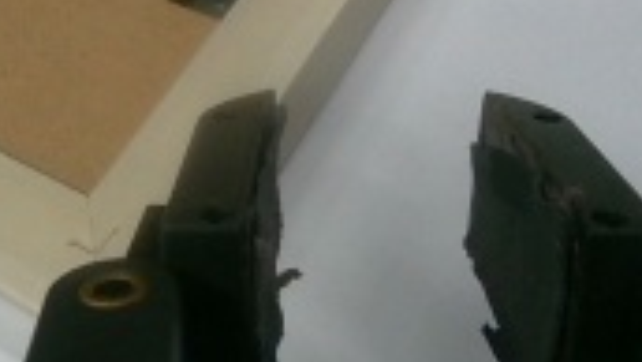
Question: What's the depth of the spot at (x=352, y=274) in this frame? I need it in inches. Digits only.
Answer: 6.3

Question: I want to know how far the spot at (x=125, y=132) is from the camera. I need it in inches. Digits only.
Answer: 6.5

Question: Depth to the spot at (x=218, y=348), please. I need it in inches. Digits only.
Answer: 3.1

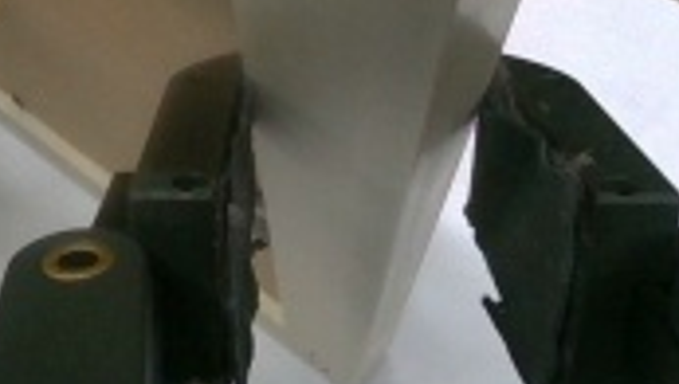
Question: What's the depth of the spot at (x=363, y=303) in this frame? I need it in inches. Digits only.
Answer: 6.5

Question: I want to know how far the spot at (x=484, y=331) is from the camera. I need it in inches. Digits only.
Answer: 9.9

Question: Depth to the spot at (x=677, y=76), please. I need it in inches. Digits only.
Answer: 12.5

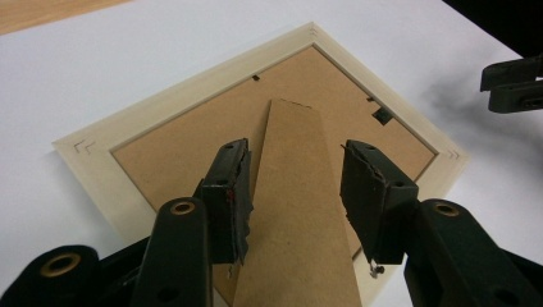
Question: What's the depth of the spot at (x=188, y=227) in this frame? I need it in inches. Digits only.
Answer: 2.5

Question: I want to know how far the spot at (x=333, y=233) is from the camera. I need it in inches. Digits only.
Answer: 6.0

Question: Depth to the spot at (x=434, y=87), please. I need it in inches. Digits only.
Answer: 12.3

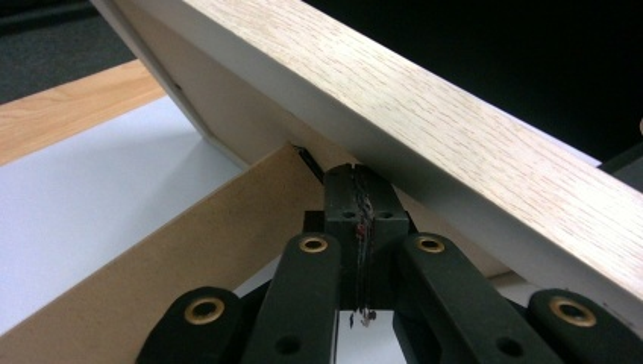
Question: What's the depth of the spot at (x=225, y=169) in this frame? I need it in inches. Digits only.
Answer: 11.4

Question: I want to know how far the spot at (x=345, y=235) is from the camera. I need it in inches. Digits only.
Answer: 3.2

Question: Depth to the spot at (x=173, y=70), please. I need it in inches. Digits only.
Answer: 8.4

